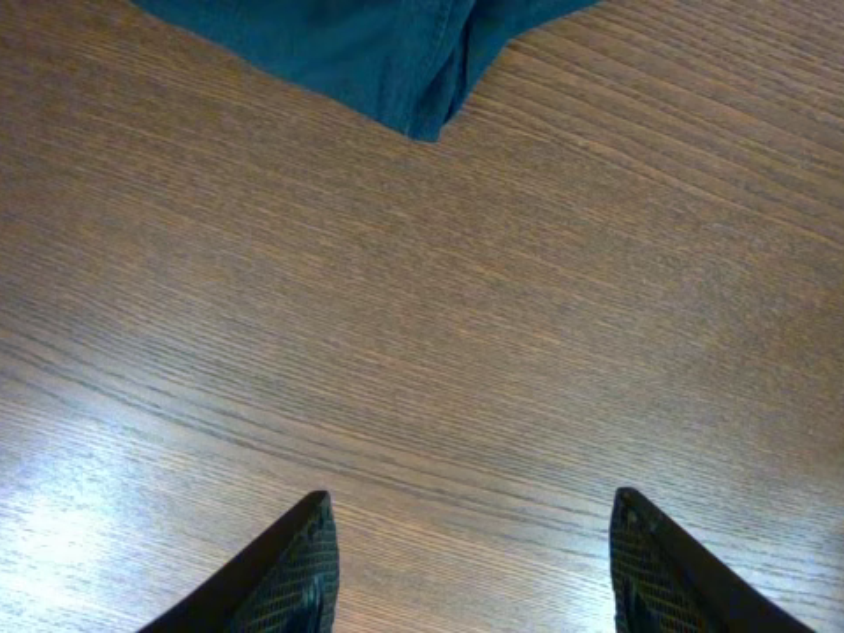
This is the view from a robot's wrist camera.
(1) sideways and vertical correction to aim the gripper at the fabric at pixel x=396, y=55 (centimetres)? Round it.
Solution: Roughly 3 centimetres left and 7 centimetres up.
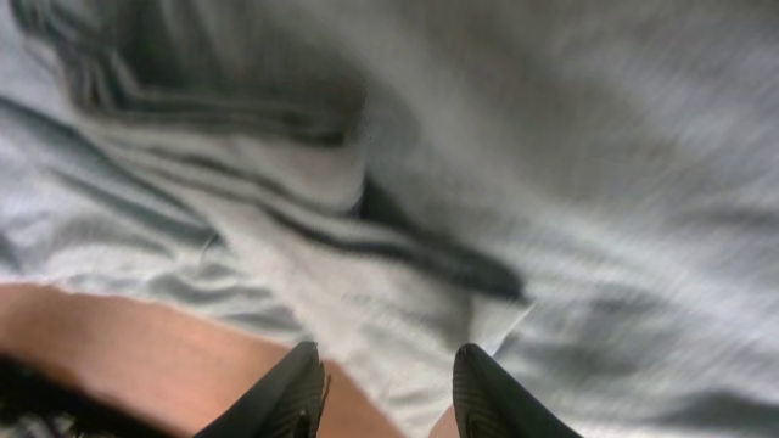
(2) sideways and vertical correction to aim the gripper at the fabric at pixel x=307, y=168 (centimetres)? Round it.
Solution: Roughly 2 centimetres left and 4 centimetres up.
